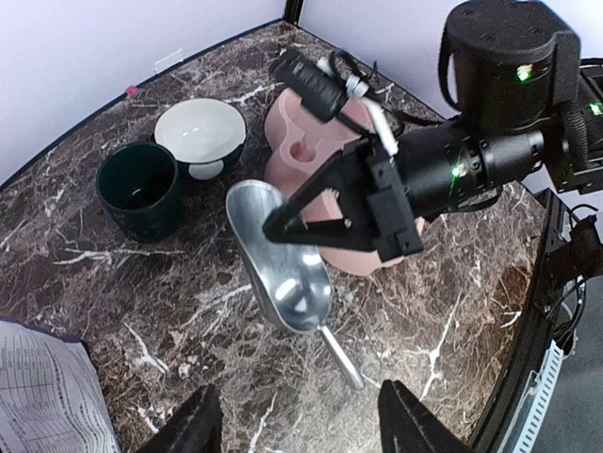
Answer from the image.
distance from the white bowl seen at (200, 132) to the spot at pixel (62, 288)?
Roughly 0.264 m.
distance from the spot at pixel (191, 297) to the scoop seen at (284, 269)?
Roughly 0.156 m.
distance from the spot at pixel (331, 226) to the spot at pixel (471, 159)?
Roughly 0.104 m.
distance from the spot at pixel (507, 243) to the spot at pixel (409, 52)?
Roughly 0.434 m.
